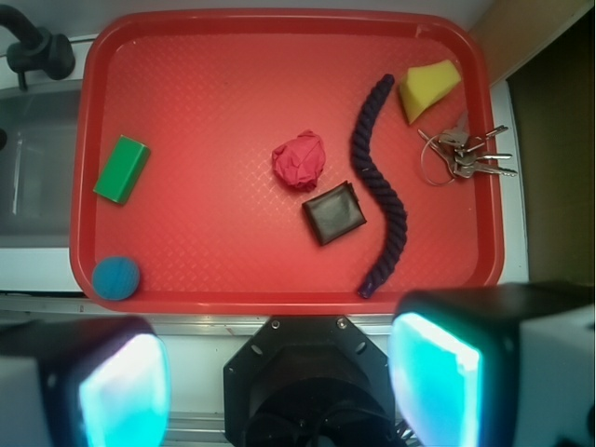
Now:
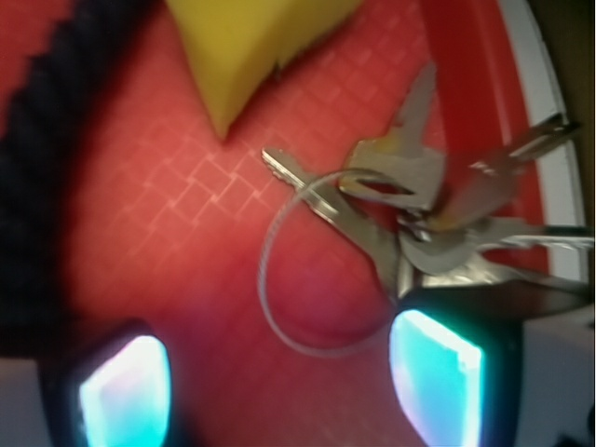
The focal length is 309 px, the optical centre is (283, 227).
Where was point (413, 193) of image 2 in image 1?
[459, 142]
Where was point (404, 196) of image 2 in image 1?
[457, 143]
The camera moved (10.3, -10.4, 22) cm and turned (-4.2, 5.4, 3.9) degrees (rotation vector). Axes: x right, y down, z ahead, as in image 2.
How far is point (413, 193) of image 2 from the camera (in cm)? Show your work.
Same point in image 1: (459, 142)
Lens distortion: too large to triangulate
Estimated depth ≈ 7.9 cm
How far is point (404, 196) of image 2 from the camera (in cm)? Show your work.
Same point in image 1: (457, 143)
Lens distortion: small
Corrected for the turn = (457, 143) rotated by (4.2, -5.4, -3.9) degrees = (417, 112)
Disparity in y = 112 − 196 = -84 px
Pixels from centre = 112 − 227 = -115 px
Depth = (focal length × move down − pixels from centre × move ahead) / disparity = (309 × (-10.4) − (-115) × 22) / (-84) = (-3213.6 − (-2530)) / (-84) = -683.6 / (-84) = 8.1 cm
